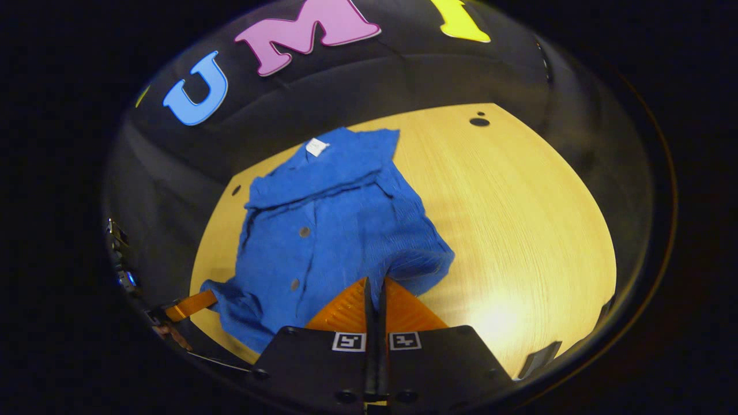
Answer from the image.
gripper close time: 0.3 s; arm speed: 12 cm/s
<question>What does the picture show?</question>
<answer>A gripper with orange fingers is over a blue buttoned garment on a light wooden table, with colorful letters on a dark surface behind it.</answer>
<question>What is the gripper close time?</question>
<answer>The gripper close time is 0.3 s.</answer>
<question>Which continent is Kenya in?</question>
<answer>Kenya is in Africa.</answer>
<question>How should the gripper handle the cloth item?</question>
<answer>Pinch the fabric gently at an edge and move it slowly so it doesn't snag or bunch up.</answer>
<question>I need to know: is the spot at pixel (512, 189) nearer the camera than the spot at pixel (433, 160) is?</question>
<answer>yes</answer>
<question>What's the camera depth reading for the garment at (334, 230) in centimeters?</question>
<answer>31.0</answer>
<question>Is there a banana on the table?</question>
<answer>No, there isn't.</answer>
